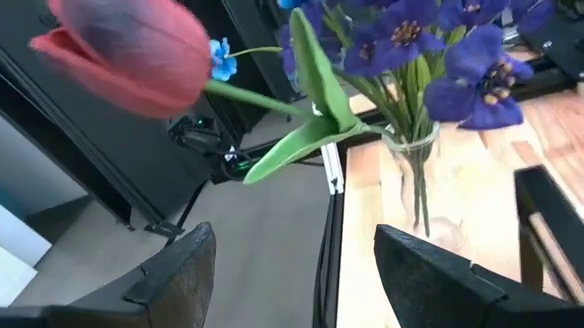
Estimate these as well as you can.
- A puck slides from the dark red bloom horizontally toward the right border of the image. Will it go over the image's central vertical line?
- Yes.
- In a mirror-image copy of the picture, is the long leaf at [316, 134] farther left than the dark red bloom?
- Yes.
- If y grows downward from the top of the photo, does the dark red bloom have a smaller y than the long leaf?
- Yes.
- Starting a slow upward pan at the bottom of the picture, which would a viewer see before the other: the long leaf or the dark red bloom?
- The long leaf.
